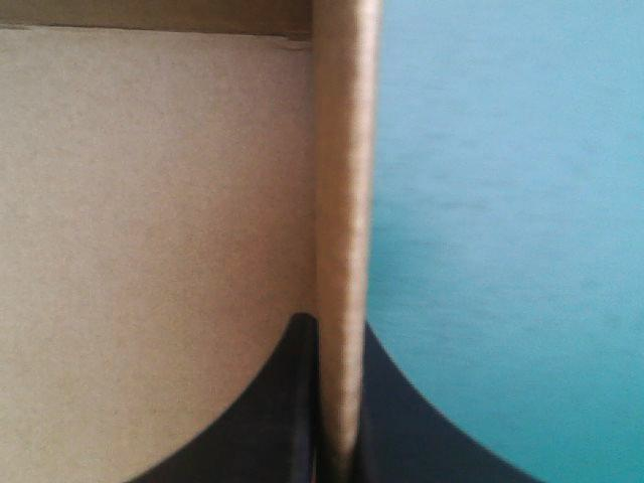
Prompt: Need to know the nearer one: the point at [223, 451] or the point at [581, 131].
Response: point at [223, 451]

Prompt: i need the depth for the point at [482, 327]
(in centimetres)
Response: 18

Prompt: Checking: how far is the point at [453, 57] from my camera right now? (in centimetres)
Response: 17

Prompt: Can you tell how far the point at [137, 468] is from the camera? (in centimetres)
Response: 17

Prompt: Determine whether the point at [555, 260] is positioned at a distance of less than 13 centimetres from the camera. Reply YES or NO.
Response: NO

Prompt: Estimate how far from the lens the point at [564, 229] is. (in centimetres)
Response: 18

